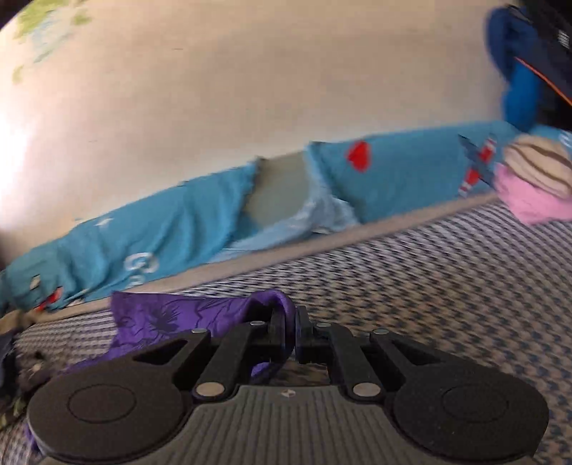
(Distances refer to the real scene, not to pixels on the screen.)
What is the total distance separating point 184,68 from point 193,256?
39.7 centimetres

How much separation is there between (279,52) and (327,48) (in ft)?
0.347

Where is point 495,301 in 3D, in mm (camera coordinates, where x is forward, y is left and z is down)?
(266, -272, 69)

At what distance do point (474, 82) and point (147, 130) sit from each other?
0.840 metres

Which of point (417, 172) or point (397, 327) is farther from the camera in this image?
point (417, 172)

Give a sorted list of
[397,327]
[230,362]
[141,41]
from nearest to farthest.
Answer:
[230,362]
[397,327]
[141,41]

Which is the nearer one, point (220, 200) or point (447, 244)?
point (447, 244)

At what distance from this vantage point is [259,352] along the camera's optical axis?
89 mm

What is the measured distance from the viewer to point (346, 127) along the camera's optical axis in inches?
20.69

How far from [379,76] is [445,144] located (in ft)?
0.693

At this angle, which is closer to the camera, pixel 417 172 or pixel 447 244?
pixel 447 244

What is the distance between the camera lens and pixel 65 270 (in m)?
0.473

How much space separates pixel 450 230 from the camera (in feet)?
1.390

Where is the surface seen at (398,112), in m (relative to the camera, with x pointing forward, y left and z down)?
(0.518, -0.253, -0.311)

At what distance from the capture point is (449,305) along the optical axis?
29.3cm

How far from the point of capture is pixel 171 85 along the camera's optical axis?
446 millimetres

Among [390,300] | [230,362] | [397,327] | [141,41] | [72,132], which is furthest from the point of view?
[72,132]

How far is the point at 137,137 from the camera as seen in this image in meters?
0.482

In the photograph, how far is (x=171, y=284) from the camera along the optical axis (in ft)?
1.573

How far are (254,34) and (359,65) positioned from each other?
23.6cm

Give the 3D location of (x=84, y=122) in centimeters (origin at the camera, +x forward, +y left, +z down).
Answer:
(43.9, 48.1, -29.8)

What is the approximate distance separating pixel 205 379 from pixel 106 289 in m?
0.572

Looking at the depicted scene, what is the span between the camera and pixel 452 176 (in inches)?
18.98
